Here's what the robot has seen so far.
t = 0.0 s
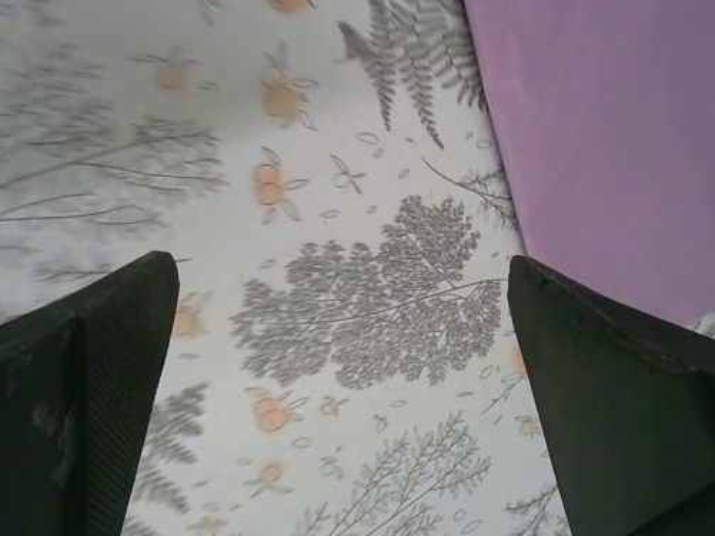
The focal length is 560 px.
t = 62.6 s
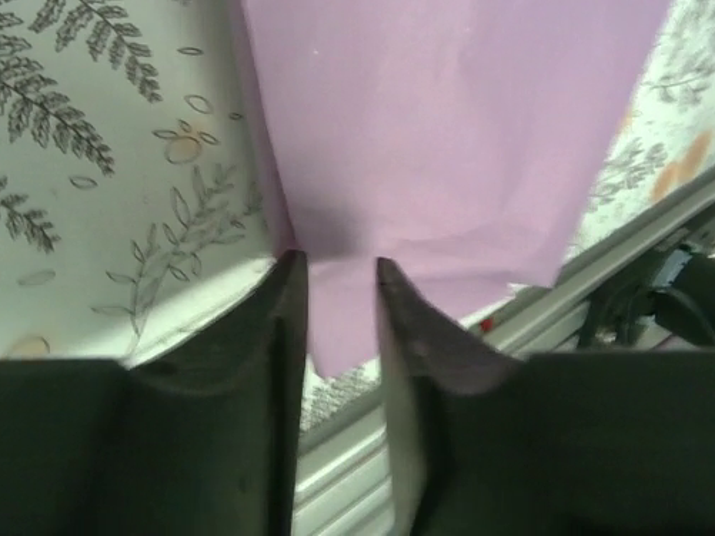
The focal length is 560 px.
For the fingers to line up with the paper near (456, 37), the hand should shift 0.03 metres right.
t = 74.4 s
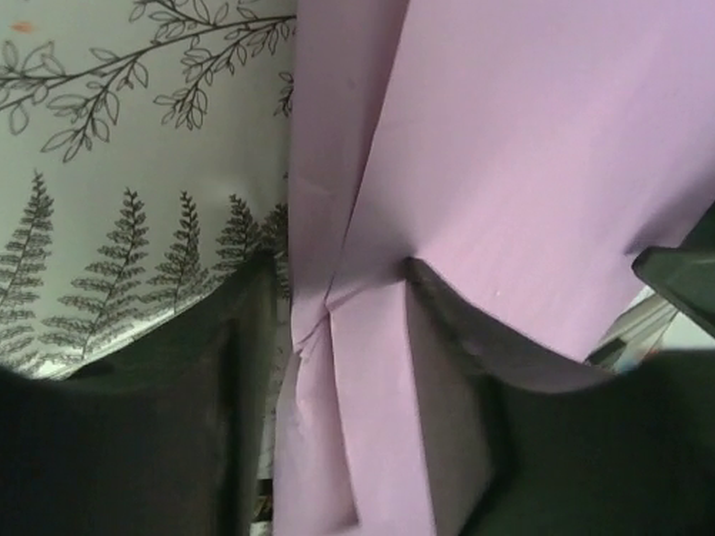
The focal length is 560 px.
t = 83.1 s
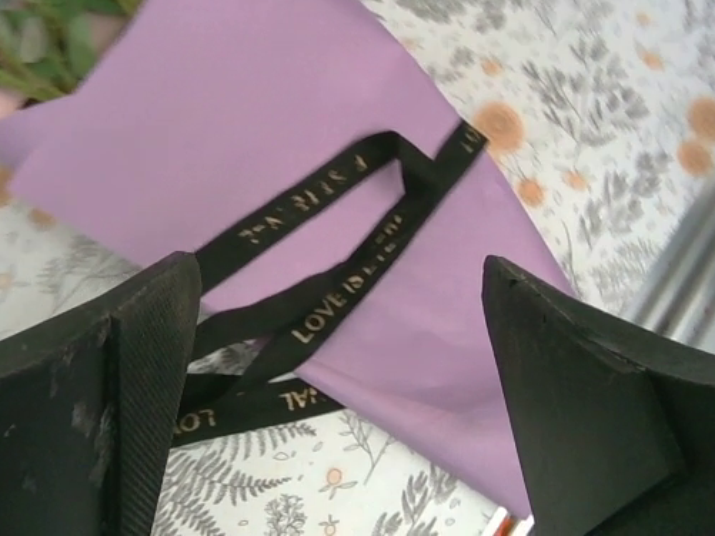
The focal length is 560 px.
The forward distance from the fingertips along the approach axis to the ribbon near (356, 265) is 0.10 metres.
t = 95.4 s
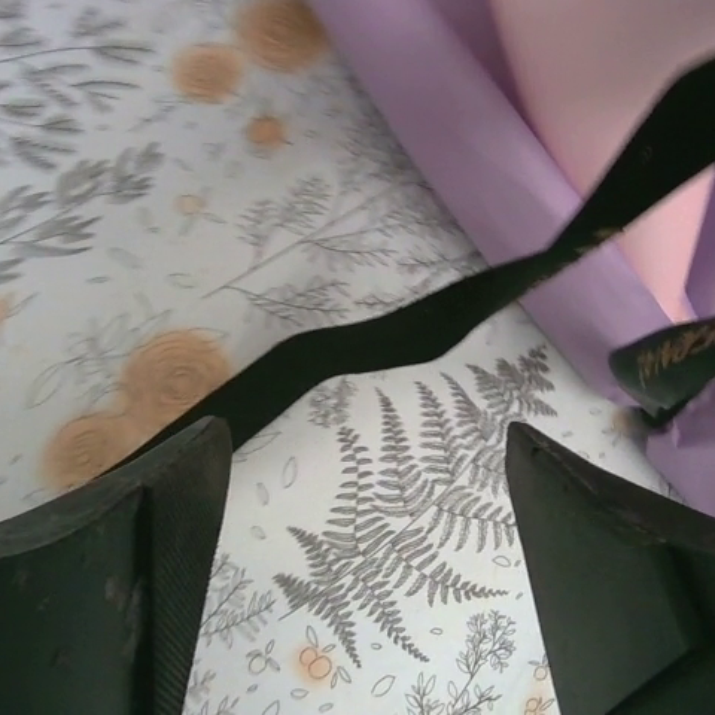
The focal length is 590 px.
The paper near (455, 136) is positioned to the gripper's right.
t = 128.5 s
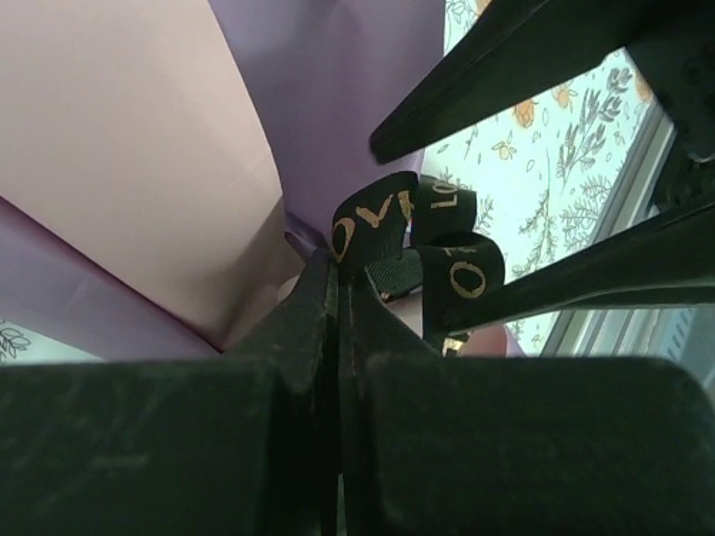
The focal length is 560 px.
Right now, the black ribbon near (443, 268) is 0.03 metres from the gripper tips.
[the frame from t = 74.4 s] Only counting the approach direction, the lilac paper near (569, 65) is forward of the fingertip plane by 0.04 metres.
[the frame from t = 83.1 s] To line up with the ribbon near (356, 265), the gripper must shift right.
